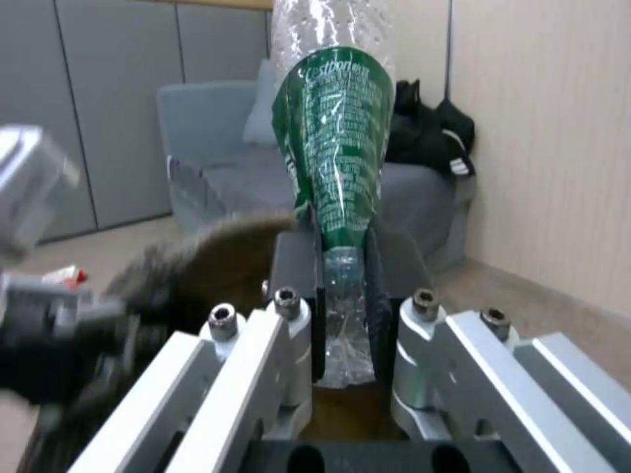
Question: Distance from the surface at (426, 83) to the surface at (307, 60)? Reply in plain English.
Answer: The estimated distance from the surface at (426, 83) to the surface at (307, 60) is 1163 millimetres.

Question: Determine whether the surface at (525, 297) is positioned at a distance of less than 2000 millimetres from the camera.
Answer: Yes

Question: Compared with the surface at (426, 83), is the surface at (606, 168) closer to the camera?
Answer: Yes

